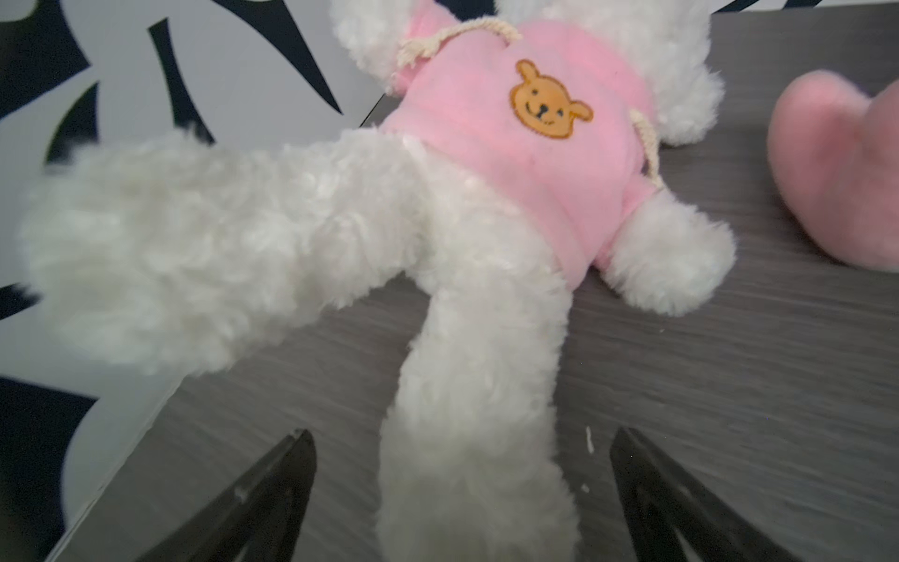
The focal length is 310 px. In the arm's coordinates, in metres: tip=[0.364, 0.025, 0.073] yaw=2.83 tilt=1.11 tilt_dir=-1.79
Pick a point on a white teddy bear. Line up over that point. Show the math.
White teddy bear: pixel (511, 160)
Going straight down, the gripper lands at: (458, 447)
Error right in the image ≈ 0.025 m
Error up in the image ≈ 0.088 m
Image right, in the arm's axes = (cos(yaw), sin(yaw)) = (cos(2.83), sin(2.83)) = (-0.952, 0.307)
Image up, in the arm's axes = (-sin(yaw), cos(yaw)) = (-0.307, -0.952)
Move = error right * image right + error up * image up = 0.025 * (-0.952, 0.307) + 0.088 * (-0.307, -0.952) = (-0.051, -0.076) m
New position = tip + move = (0.364, 0.025) + (-0.051, -0.076) = (0.313, -0.051) m
Length of the move = sqrt((-0.051)^2 + (-0.076)^2) = 0.092 m
Lined up to begin with (within 0.02 m)? 0.092 >= 0.02, so no
